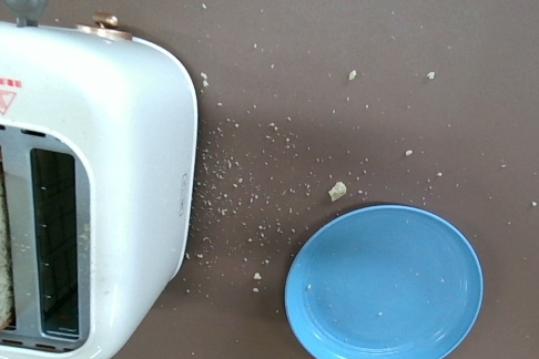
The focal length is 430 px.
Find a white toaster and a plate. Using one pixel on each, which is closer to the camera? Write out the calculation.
White toaster: pixel (88, 109), depth ≈ 22.9 cm
Plate: pixel (384, 293), depth ≈ 44.8 cm
Comparison: 22.9 < 44.8
Closer: white toaster
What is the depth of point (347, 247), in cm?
42.6
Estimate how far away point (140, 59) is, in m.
0.282
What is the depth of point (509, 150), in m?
0.397
